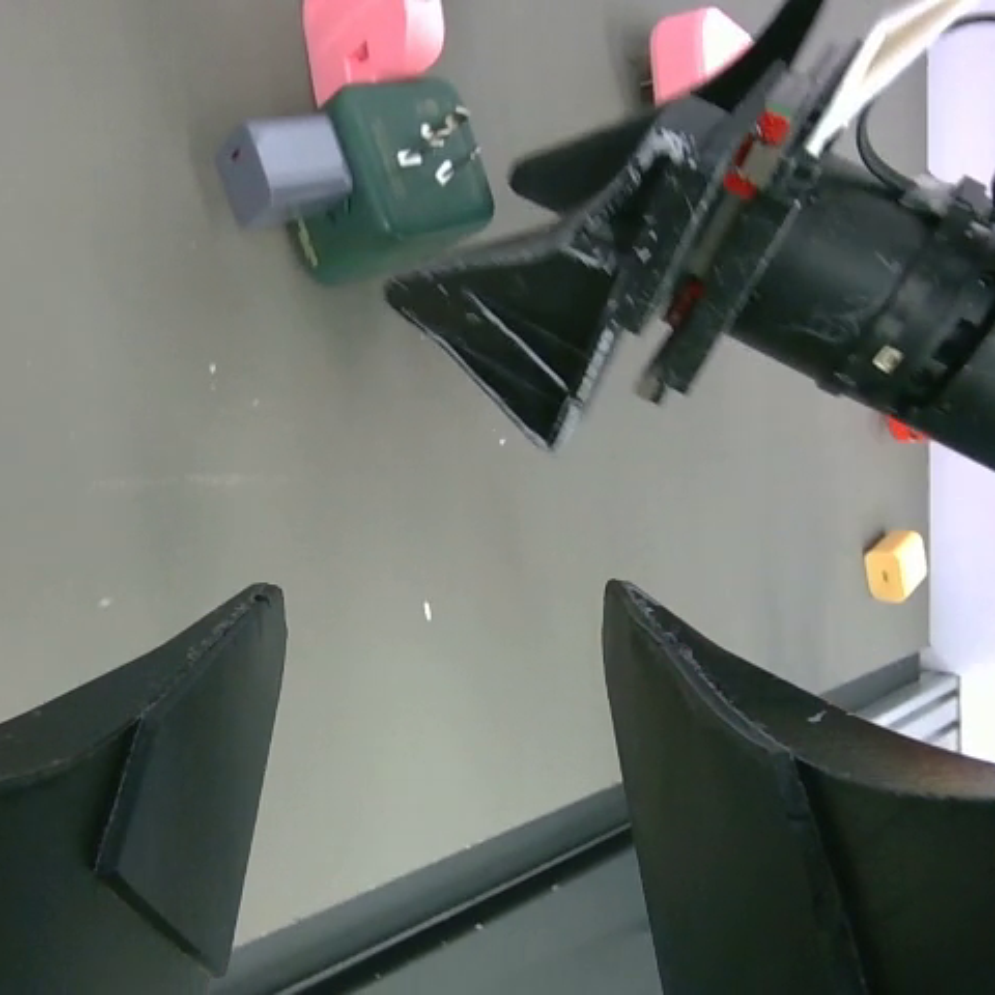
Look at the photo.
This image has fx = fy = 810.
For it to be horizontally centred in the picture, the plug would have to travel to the right.
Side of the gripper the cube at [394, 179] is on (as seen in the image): left
